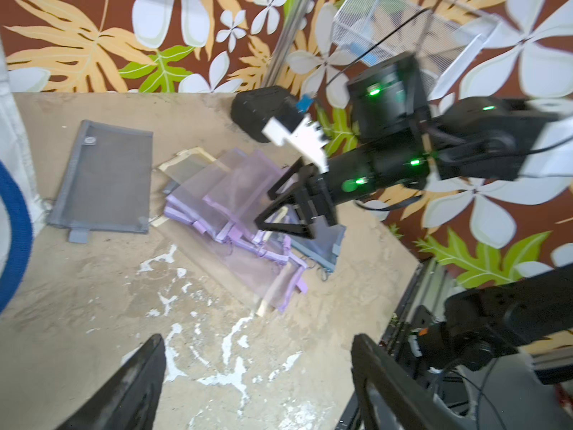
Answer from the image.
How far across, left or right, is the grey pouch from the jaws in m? My estimate is 0.252 meters left.
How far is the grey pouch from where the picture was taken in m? It's 0.396 meters away.
